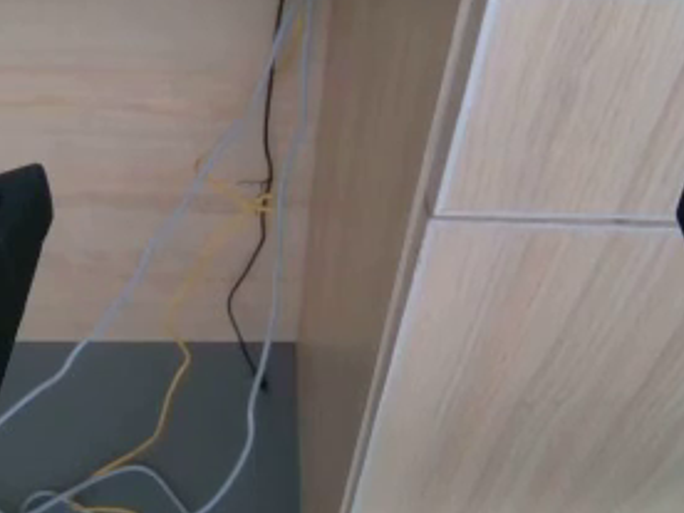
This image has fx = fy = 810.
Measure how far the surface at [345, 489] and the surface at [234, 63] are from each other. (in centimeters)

46.6

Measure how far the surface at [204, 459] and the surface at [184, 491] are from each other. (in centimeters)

5.0

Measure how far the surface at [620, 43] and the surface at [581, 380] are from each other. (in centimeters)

24.0

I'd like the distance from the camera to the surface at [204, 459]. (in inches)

44.4

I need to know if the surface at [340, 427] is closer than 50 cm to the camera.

No

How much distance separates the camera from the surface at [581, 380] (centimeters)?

50.9

